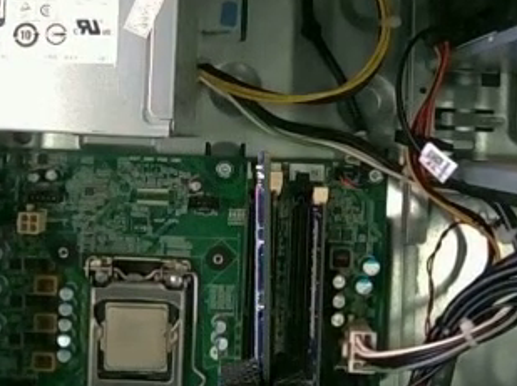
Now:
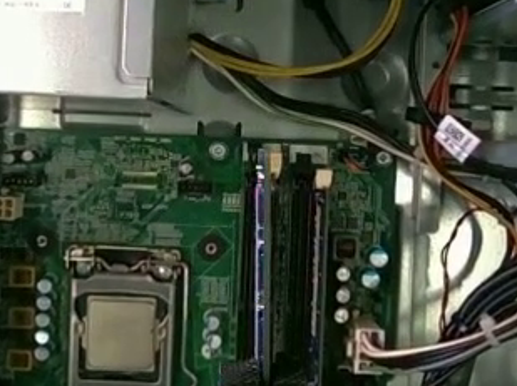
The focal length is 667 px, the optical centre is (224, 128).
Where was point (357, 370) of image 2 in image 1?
[351, 369]
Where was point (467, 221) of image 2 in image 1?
[452, 232]
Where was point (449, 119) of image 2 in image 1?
[430, 146]
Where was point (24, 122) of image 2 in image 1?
[46, 144]
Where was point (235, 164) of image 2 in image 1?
[239, 182]
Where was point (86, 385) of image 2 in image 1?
[104, 384]
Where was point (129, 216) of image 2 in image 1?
[143, 229]
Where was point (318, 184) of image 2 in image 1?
[316, 200]
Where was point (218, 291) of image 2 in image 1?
[224, 298]
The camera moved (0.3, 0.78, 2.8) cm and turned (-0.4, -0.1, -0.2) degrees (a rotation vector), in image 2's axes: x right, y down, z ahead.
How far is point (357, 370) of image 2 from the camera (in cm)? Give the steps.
Same point in image 1: (351, 369)
Lens distortion: small
Corrected for the turn = (351, 369) rotated by (0.4, 0.1, 0.2) degrees = (351, 364)
Parallax in x = 351 - 357 = -6 px, too small to triangulate
Estimated depth ≈ 26.9 cm
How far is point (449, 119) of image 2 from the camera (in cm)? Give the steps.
Same point in image 1: (430, 146)
Lens distortion: small
Corrected for the turn = (430, 146) rotated by (0.4, 0.1, 0.2) degrees = (431, 142)
Parallax in y = 142 - 119 = 23 px
Pixels from centre = 142 - 128 = 14 px
Depth = (focal length × move down - pixels from centre × move ahead) / parallax = (667 × 0.78 - 14 × 2.8) / 23 = (520.26 - 39.2) / 23 = 481.06 / 23 = 20.9 cm
